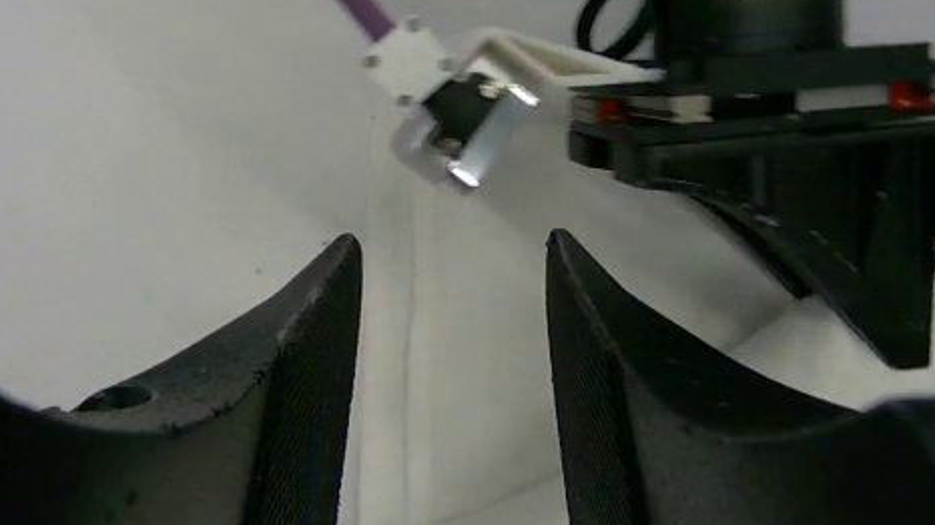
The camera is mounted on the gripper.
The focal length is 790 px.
[request] Could you tell me how far to the left or right the white cloth at <460, 509> is from the fingers (meters)? Use signs: + is right.
[reply] 0.003
